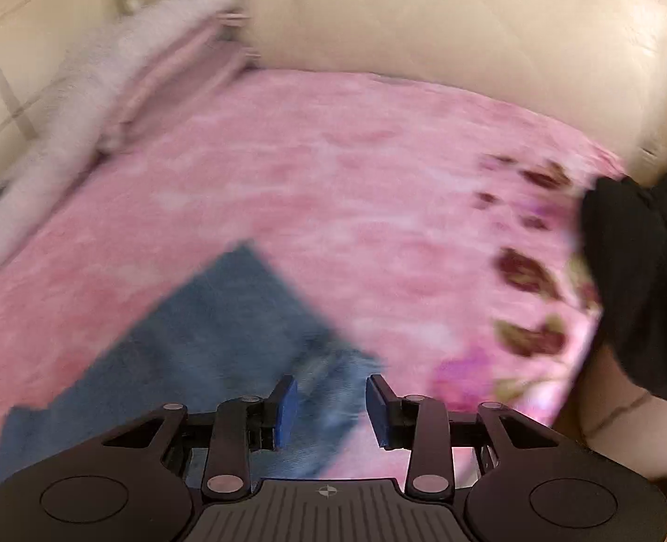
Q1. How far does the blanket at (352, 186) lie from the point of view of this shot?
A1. 14.8 in

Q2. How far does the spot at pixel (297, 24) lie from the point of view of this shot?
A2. 25.3 in

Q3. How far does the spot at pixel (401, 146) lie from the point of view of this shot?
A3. 16.0 in

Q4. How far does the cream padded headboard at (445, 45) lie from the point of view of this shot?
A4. 18.4 in

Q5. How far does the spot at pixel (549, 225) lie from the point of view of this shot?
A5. 10.8 in

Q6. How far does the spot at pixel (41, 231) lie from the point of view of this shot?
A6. 21.4 in

